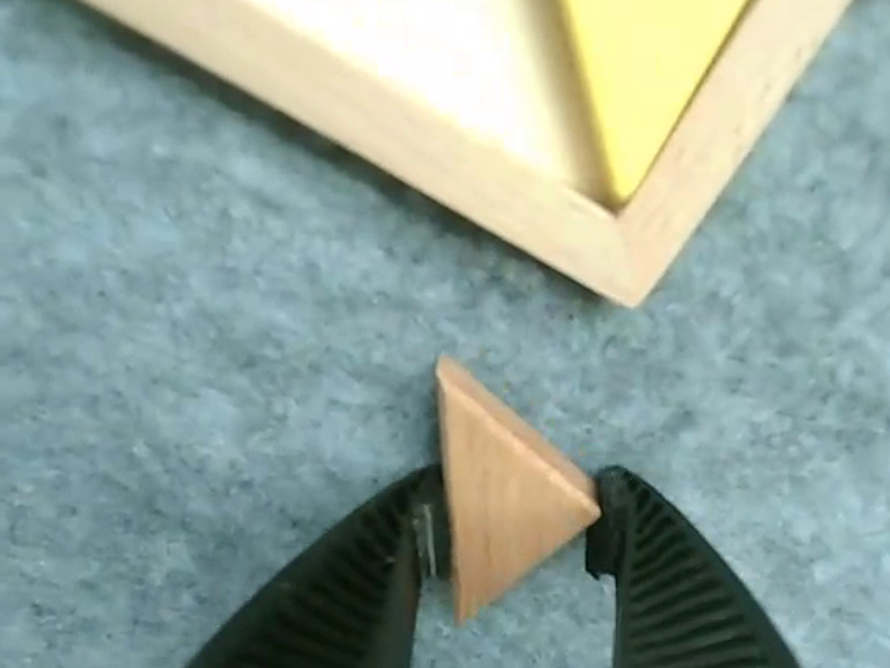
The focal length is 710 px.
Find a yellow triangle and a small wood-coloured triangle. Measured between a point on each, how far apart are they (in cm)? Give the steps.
Yellow triangle: pixel (646, 48), depth ≈ 8.5 cm
Small wood-coloured triangle: pixel (504, 497), depth ≈ 10.8 cm
Difference in the image plane ≈ 6.1 cm
Depth difference = 10.8 - 8.5 = 2.3 cm
Total distance = √(difference in the image plane² + depth difference²) = √(6.1² + 2.3²) = 6.5 cm
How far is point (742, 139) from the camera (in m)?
0.090
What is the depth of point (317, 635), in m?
0.084
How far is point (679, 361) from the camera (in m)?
0.111
